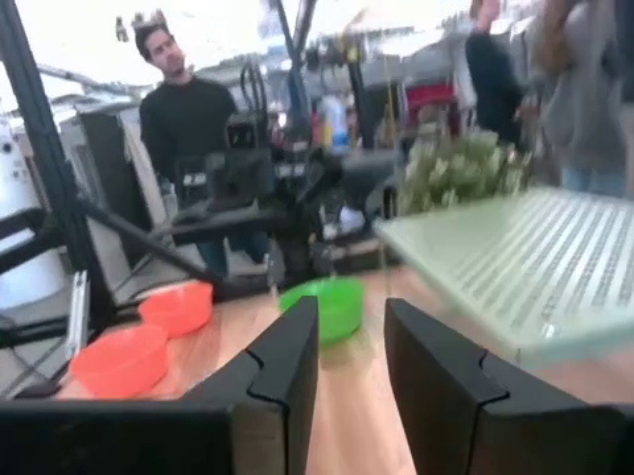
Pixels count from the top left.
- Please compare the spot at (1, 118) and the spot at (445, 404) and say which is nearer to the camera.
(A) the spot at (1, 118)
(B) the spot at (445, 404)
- B
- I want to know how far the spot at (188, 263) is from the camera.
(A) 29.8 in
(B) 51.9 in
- A
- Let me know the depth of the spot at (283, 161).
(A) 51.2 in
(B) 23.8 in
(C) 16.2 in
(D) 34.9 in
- B
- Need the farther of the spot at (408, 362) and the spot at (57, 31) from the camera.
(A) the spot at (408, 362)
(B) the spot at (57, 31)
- B
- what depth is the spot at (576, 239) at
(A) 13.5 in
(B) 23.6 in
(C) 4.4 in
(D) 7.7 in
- A
